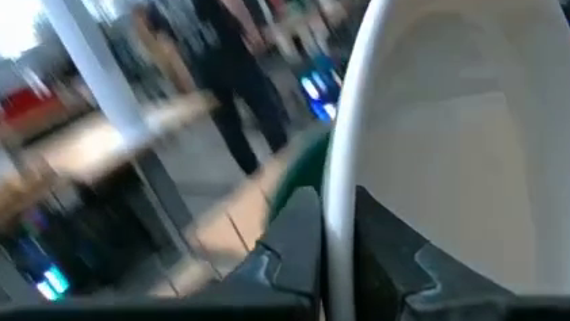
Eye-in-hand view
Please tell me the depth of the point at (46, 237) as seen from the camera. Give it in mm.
2425 mm
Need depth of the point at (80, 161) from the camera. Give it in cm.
215.0 cm
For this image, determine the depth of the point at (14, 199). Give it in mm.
1868 mm
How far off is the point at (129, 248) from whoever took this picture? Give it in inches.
98.5 in
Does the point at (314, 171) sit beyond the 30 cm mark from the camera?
Yes
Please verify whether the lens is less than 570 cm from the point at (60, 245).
Yes
